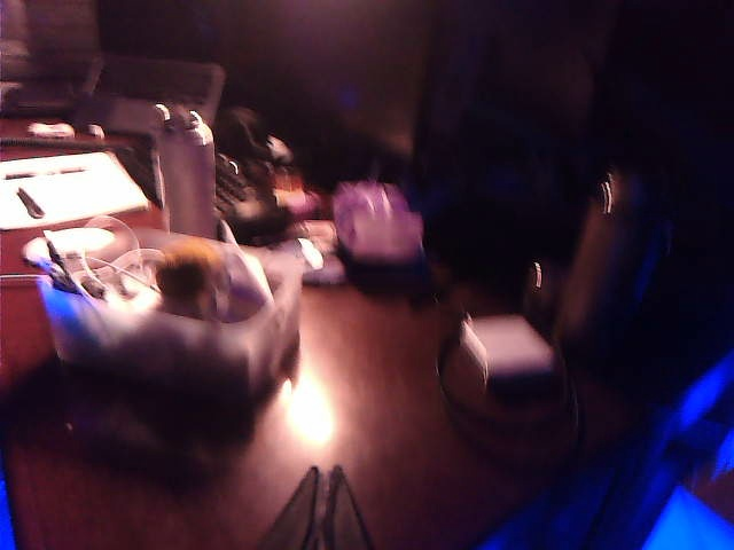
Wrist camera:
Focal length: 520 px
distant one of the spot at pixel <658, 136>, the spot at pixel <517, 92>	The spot at pixel <517, 92>.
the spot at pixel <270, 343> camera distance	498 millimeters.
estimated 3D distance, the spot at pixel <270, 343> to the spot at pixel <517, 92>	728 millimeters.
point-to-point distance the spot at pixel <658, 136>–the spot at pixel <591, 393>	469 millimeters.
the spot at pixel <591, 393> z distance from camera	534 millimeters.
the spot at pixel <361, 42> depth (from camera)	853 millimeters.
